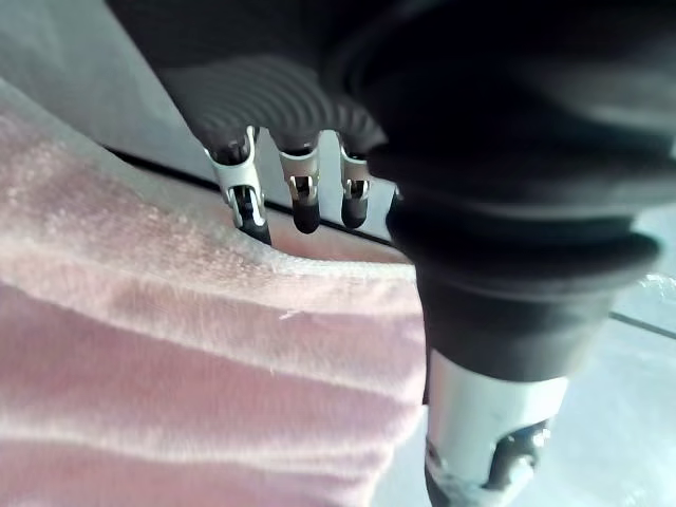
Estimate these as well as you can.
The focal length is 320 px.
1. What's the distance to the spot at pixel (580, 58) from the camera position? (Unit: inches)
1.7 inches
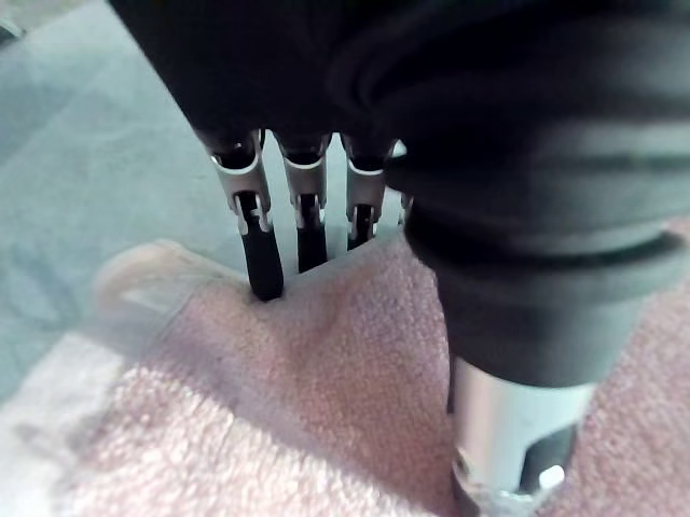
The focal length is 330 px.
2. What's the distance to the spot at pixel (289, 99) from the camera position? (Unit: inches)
2.8 inches
